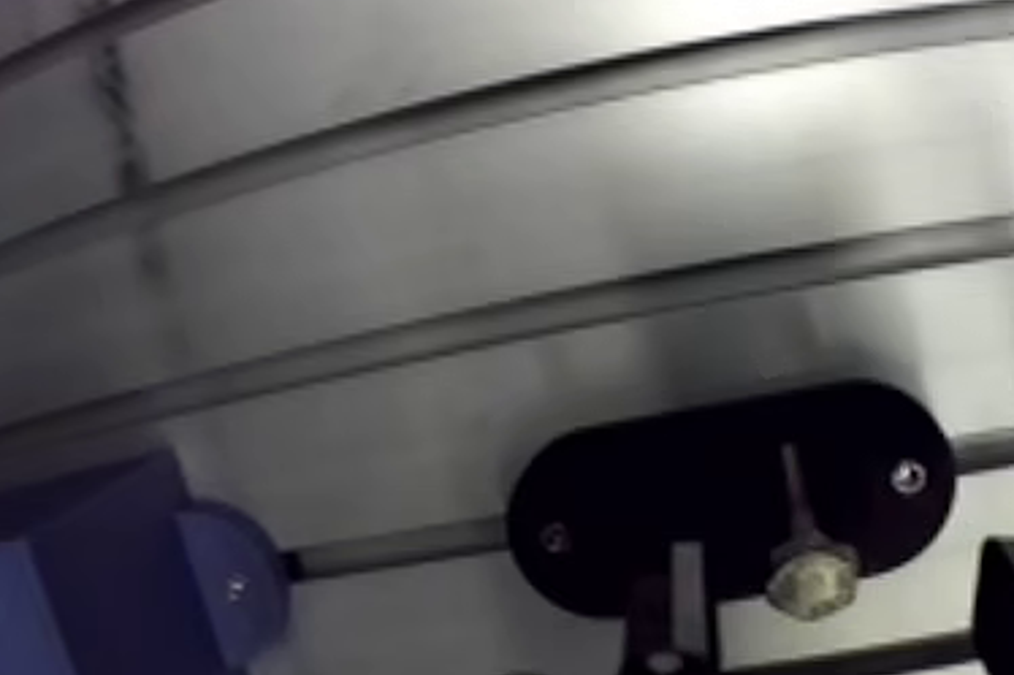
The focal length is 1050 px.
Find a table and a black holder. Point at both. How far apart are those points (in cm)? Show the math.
Table: pixel (608, 199), depth: about 22.7 cm
Black holder: pixel (622, 500), depth: about 23.4 cm
Difference in the image plane: about 6.7 cm
Depth difference = 23.4 - 22.7 = 0.7 cm
Straight-line distance = sqrt(difference in the image plane^2 + depth difference^2) = sqrt(6.7^2 + 0.7^2) = 6.7 cm
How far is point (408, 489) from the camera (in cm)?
25.0
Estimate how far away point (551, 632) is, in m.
0.26
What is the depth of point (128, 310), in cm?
24.1
